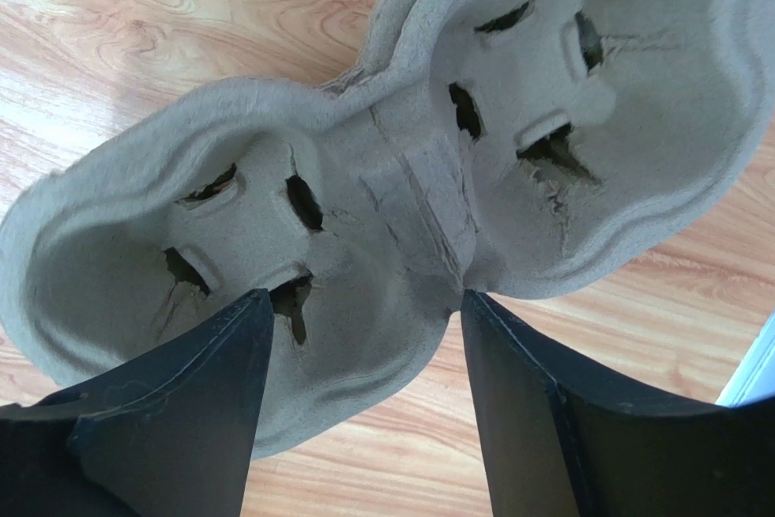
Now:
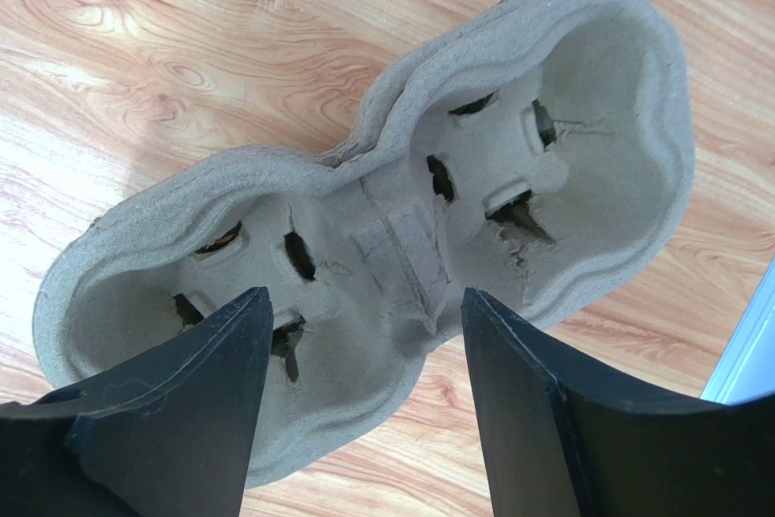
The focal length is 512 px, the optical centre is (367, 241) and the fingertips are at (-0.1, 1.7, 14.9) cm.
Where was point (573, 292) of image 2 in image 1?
[623, 241]
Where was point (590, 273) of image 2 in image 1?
[643, 219]
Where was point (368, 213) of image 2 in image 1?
[381, 150]
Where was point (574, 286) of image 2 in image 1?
[624, 234]
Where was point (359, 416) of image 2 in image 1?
[373, 383]
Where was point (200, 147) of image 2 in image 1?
[187, 80]
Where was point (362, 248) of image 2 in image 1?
[374, 193]
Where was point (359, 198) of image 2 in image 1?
[369, 133]
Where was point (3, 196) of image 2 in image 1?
out of view
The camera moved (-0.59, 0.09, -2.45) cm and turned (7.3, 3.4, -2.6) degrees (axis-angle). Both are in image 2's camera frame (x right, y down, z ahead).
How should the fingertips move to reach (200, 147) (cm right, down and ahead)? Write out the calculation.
Same point in image 1: (187, 80)
Lens distortion: small
Corrected for the turn = (187, 80) rotated by (-7.3, -3.4, 2.6) degrees = (165, 138)
Shift in x = 165 - 200 = -35 px
Pixels from centre = 165 - 367 = -202 px
Depth = (focal length · move right - pixels from centre · move ahead) / shift = (512 · (-0.59) - (-202) · (-2.45)) / (-35) = (-302.08 - 494.9) / (-35) = -796.98 / (-35) = 22.8 cm
Right of the camera = (x - centre x) · depth / focal length = (200 - 367) · 22.8 / 512 = -7.4 cm
Down from the camera = (y - centre y) · depth / focal length = (147 - 241) · 22.8 / 512 = -4.2 cm
From the fingertips = (right, down, depth) - fingertips = (-7.4, -4.2, 22.8) - (-0.1, 1.7, 14.9) = (-7.3, -5.9, 7.9) cm
Between the fingers? no
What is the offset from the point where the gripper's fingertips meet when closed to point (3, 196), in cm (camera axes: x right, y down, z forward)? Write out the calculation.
Same point in image 1: out of view, so can't triangulate
Depth by eye ≈ 21.4 cm
Right of the camera ≈ -15.4 cm
Down from the camera ≈ -1.9 cm
From the fingertips = (right, down, depth) - fingertips = (-15.4, -1.9, 21.4) - (-0.1, 1.7, 14.9) = (-15.3, -3.6, 6.5) cm
Between the fingers? no
